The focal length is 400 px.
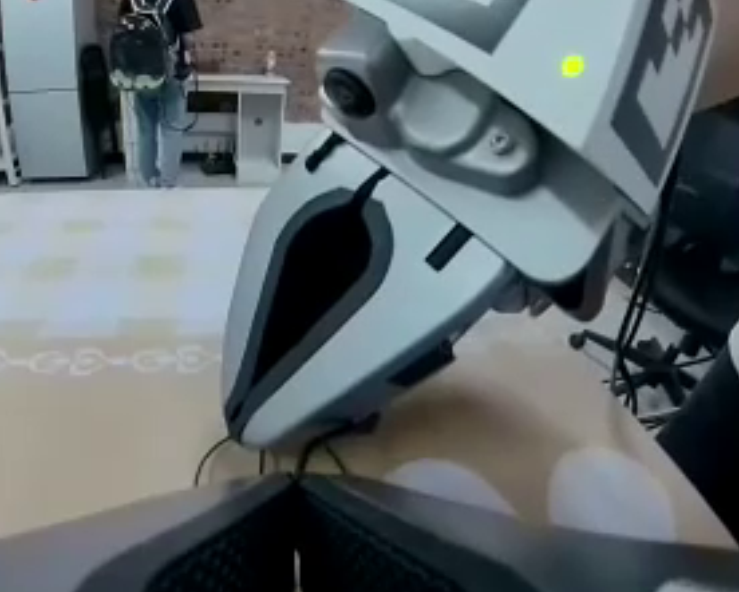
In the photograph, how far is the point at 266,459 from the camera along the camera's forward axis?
14.3 cm

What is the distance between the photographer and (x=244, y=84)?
8.485 ft

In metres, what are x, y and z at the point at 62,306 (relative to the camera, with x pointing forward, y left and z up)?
(0.185, 0.170, -0.008)

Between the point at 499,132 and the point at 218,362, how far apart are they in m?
0.151

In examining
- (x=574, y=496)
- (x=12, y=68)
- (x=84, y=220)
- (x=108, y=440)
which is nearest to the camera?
(x=108, y=440)

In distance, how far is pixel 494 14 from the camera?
0.287 ft

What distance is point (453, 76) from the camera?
112 millimetres

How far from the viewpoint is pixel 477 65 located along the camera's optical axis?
9.1 centimetres

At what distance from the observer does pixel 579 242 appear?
10.7 centimetres

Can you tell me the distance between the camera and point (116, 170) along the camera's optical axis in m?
2.606

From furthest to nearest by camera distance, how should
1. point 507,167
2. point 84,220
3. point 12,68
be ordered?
point 12,68 → point 84,220 → point 507,167

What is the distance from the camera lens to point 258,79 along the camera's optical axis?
270.7cm

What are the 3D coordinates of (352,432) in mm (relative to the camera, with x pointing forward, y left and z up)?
(162, 6, -56)

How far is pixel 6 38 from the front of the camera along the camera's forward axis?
5.443 ft

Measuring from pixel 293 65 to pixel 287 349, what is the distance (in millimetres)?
3480

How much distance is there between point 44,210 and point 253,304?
11.15 inches

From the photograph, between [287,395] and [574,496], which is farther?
[574,496]

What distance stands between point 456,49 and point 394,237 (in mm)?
57

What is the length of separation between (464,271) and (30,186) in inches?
127.02

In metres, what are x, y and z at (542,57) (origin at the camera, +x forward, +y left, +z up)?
(0.081, -0.040, 0.052)

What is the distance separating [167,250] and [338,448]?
0.619ft

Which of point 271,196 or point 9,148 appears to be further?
point 9,148

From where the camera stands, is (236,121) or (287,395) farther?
(236,121)
